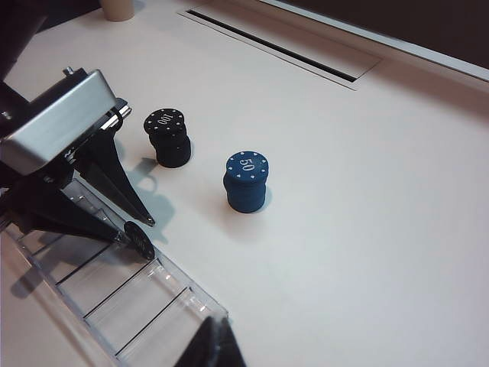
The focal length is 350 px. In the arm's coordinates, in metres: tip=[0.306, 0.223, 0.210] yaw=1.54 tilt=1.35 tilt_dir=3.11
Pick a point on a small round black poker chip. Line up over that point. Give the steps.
Small round black poker chip: pixel (136, 235)
Where the gripper would land: below the image
Offset right in the image ~ -0.085 m
Offset up in the image ~ 0.133 m
Image right, in the arm's axes = (cos(yaw), sin(yaw)) = (cos(1.54), sin(1.54)) = (0.031, 1.000)
Image up, in the arm's axes = (-sin(yaw), cos(yaw)) = (-1.000, 0.031)
Move = offset right * image right + offset up * image up = -0.085 * (0.031, 1.000) + 0.133 * (-1.000, 0.031) = (-0.136, -0.081) m
Goal = tip + move = (0.306, 0.223) + (-0.136, -0.081) = (0.170, 0.142) m
Distance to move = sqrt((-0.136)**2 + (-0.081)**2) = 0.158 m
Lined up before the move (within 0.02 m)? 0.158 >= 0.02, so no
